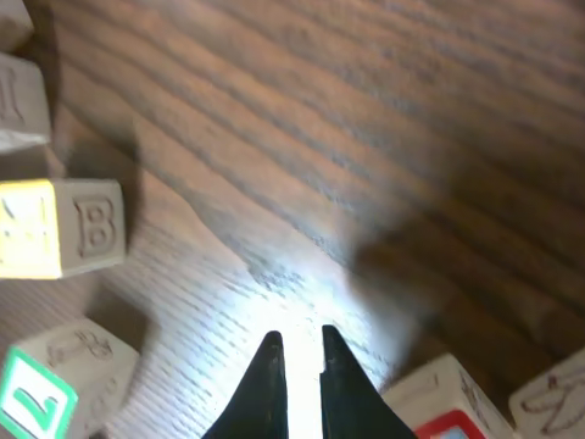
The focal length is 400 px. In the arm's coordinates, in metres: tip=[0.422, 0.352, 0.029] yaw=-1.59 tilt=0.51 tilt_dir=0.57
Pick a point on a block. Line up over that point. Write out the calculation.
Block: at (67, 372)
Going straight down, the gripper lands at: (321, 325)
Error right in the image ≈ -0.079 m
Error up in the image ≈ -0.016 m
Image right, in the arm's axes = (cos(yaw), sin(yaw)) = (cos(-1.59), sin(-1.59)) = (-0.019, -1.000)
Image up, in the arm's axes = (-sin(yaw), cos(yaw)) = (1.000, -0.019)
Move = error right × image right + error up × image up = -0.079 × (-0.019, -1.000) + (-0.016) × (1.000, -0.019) = (-0.014, 0.079) m
New position = tip + move = (0.422, 0.352) + (-0.014, 0.079) = (0.408, 0.431) m
Length of the move = √((-0.014)² + 0.079²) = 0.080 m
Lined up already (within 0.02 m)? 0.080 ≥ 0.02, so no
